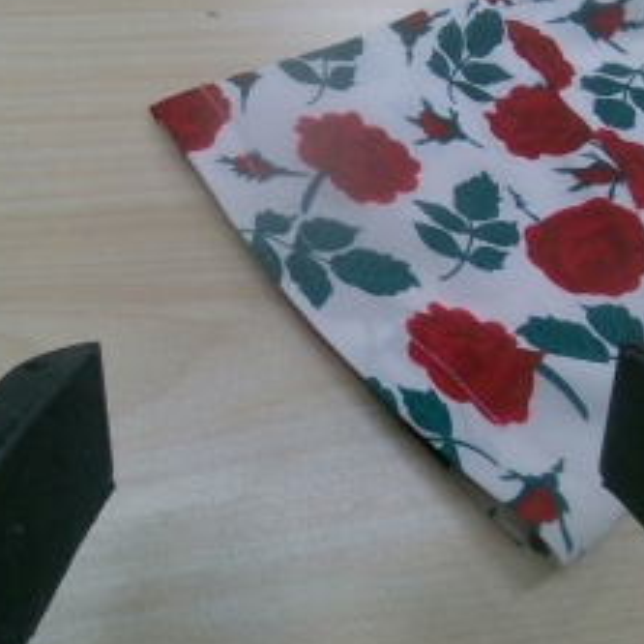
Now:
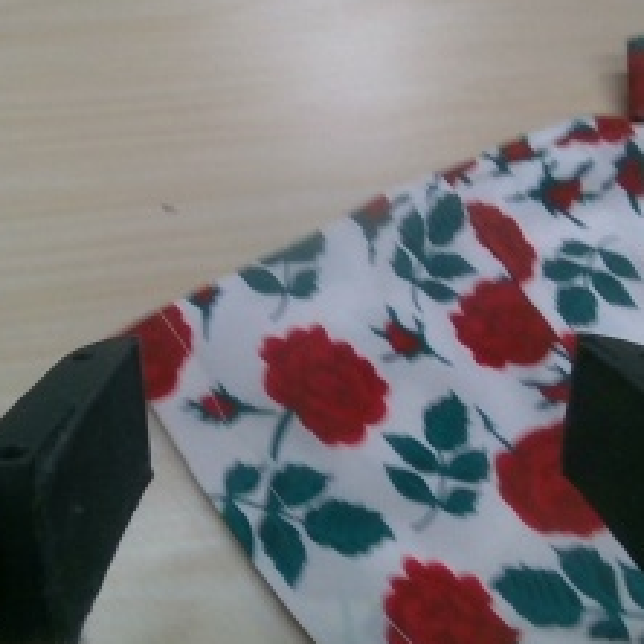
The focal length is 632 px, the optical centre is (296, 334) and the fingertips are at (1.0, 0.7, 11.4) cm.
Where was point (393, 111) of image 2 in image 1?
out of view
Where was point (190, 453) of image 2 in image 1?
[223, 197]
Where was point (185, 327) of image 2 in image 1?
[225, 101]
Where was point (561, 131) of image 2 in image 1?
out of view
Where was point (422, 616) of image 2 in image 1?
[445, 337]
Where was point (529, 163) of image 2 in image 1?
out of view
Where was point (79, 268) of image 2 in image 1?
[126, 52]
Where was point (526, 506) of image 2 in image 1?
[555, 269]
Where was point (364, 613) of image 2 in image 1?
[387, 331]
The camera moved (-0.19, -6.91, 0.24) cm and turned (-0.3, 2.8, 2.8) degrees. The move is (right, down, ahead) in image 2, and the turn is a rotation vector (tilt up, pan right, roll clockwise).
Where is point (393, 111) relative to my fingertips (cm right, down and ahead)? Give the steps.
In image 1: out of view, so can't triangulate
Estimated depth ≈ 24.8 cm
Right of the camera = (x − centre x) × depth / focal length = (393 − 296) × 24.8 / 632 = 3.8 cm
Down from the camera = (y − centre y) × depth / focal length = (111 − 334) × 24.8 / 632 = -8.8 cm
From the fingertips = (right, down, depth) − fingertips = (3.8, -8.8, 24.8) − (1.0, 0.7, 11.4) = (2.8, -9.5, 13.4) cm
Between the fingers? no
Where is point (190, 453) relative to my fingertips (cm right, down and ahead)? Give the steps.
In image 1: (223, 197)
Lens distortion: small
Corrected for the turn = (223, 197) rotated by (0.3, -2.8, -2.8) degrees = (185, 197)
Disparity in y = 197 − 453 = -256 px
Pixels from centre = 197 − 334 = -137 px
Depth = (focal length × move down − pixels from centre × move ahead) / disparity = (632 × (-6.91) − (-137) × 0.24) / (-256) = (-4367.12 − (-32.88)) / (-256) = -4334.24 / (-256) = 16.9 cm
Right of the camera = (x − centre x) × depth / focal length = (190 − 296) × 16.9 / 632 = -2.8 cm
Down from the camera = (y − centre y) × depth / focal length = (453 − 334) × 16.9 / 632 = 3.2 cm
From the fingertips = (right, down, depth) − fingertips = (-2.8, 3.2, 16.9) − (1.0, 0.7, 11.4) = (-3.8, 2.5, 5.5) cm
Between the fingers? no
